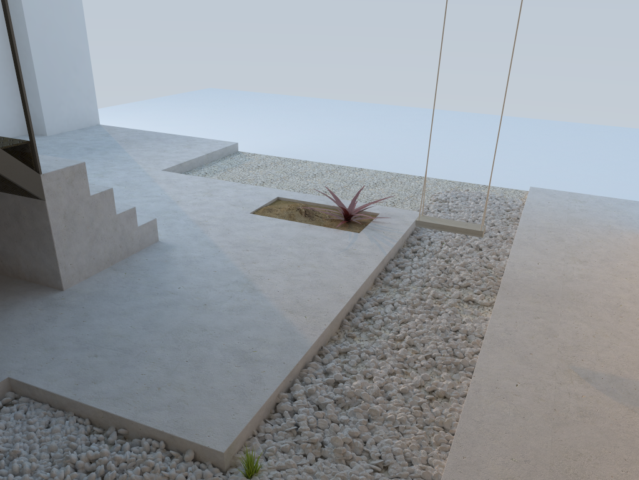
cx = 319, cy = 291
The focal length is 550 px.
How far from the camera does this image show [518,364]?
9.75 ft

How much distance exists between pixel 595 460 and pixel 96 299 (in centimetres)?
280

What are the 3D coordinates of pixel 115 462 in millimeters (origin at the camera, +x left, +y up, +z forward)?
(833, -692, 2245)

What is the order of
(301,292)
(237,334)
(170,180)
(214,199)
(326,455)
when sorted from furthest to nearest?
(170,180) > (214,199) > (301,292) > (237,334) > (326,455)

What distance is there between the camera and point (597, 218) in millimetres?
5188

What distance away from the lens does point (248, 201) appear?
5.11 m

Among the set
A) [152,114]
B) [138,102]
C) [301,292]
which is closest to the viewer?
[301,292]

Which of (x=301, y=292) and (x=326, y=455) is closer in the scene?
(x=326, y=455)

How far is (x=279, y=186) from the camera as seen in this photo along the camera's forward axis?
5.96 meters

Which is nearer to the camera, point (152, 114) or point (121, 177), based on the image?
point (121, 177)

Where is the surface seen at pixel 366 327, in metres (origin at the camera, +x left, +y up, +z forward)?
(-0.29, -0.21, 3.37)

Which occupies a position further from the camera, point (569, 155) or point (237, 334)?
point (569, 155)

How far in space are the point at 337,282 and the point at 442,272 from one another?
0.92 m

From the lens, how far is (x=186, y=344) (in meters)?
2.93

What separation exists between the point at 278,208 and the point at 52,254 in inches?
82.7

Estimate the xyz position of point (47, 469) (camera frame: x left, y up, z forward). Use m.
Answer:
(1.10, -0.71, 2.22)

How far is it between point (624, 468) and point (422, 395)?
0.92 m

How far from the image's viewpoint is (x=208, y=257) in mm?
3941

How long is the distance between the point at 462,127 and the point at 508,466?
11.9 meters

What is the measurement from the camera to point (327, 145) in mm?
10737

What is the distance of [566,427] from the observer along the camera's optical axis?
8.27 feet

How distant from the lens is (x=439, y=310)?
3.54 metres

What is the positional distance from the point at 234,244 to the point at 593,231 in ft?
10.3
